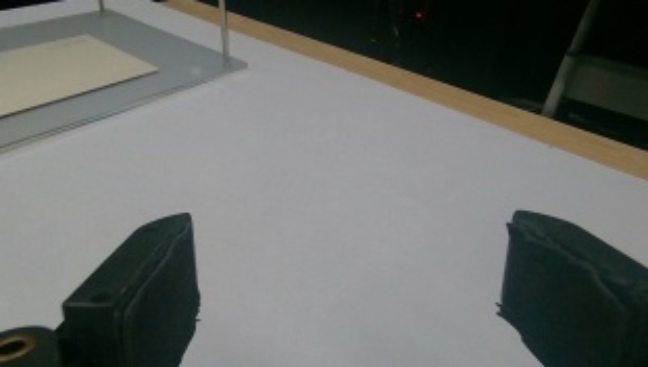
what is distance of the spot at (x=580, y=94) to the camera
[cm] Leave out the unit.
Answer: 151.5
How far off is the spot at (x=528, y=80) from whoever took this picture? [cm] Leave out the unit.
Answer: 160.9
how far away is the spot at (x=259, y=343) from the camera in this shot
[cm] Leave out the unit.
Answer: 19.9
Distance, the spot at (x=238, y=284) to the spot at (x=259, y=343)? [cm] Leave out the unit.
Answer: 3.7
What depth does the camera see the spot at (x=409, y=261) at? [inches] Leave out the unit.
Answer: 9.8
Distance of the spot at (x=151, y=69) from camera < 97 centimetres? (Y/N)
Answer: Y
